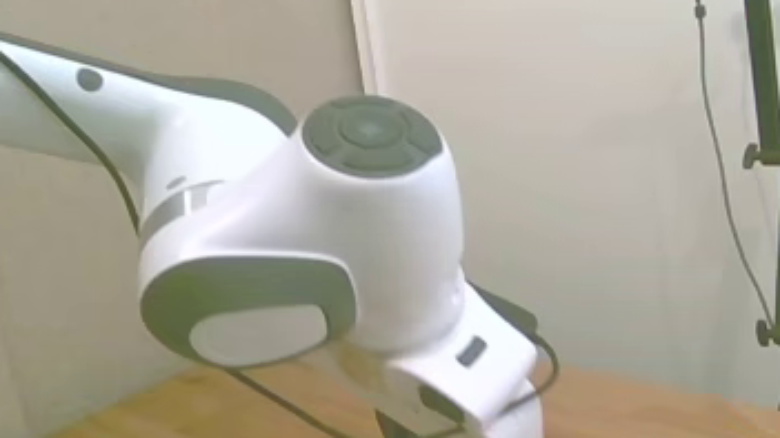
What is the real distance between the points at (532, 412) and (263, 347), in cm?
17.9
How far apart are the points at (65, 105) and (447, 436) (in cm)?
30.8
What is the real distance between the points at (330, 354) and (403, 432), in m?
0.083
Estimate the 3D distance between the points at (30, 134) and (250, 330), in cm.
16.5
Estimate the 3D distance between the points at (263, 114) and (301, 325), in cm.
14.2
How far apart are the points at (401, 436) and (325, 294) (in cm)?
23.1
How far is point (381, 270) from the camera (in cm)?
45.4
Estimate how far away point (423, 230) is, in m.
0.446
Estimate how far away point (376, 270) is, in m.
0.454
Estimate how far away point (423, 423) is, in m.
0.581
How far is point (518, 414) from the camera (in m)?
0.530
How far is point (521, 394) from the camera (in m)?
0.535
